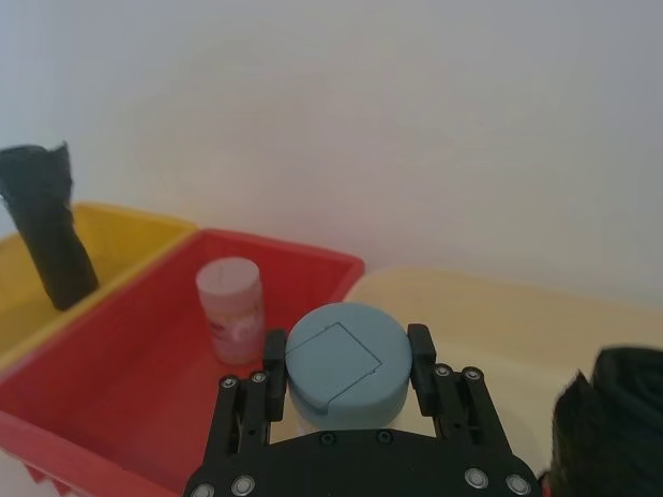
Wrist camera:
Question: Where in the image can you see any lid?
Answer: 344,365

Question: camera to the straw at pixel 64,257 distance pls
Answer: Straw not visible

